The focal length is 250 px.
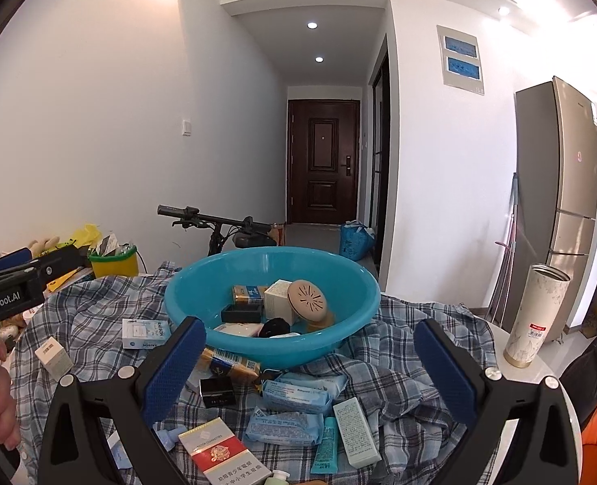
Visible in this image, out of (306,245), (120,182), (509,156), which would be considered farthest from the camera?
(306,245)

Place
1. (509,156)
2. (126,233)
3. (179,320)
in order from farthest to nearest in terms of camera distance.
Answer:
(509,156) > (126,233) > (179,320)

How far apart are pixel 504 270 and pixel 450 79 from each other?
1.345 m

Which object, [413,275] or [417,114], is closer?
[417,114]

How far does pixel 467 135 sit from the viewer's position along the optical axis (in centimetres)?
124.6

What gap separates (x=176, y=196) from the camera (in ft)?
4.277

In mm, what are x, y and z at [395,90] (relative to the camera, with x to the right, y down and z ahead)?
(626, -1003, 1331)

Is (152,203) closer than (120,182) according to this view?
No

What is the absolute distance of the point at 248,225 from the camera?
3.285ft

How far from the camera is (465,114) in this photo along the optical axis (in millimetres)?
1203

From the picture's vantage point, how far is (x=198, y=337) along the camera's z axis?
96 mm

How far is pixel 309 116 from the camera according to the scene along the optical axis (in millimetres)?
3870

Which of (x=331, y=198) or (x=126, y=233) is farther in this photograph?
(x=331, y=198)

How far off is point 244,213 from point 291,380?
228.6 centimetres

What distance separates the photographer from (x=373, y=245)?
9.086ft

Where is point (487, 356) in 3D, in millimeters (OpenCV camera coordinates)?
(319, 192, 299)

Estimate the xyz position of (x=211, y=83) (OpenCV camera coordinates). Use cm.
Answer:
(-63.0, -114.2, 145.3)

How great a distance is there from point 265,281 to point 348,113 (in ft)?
13.148

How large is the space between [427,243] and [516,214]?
73.2cm

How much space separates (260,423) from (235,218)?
6.978 feet

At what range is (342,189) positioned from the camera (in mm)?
4143

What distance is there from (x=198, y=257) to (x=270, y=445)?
154.6 centimetres

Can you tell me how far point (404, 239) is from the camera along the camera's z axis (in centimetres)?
153.2
